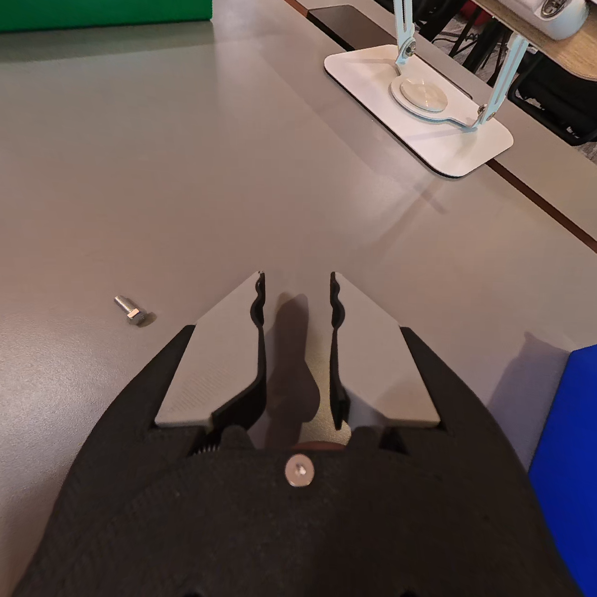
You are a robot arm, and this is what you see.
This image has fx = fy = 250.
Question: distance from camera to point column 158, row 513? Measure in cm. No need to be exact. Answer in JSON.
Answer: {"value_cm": 4}

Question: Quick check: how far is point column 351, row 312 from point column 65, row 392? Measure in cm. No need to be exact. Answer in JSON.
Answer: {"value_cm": 15}

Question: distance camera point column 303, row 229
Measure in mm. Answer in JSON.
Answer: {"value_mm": 204}

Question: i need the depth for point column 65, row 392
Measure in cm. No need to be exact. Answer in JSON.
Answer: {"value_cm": 13}

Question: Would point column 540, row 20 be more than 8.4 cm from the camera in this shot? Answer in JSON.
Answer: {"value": true}

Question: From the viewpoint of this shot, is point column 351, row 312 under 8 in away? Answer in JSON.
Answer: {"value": true}

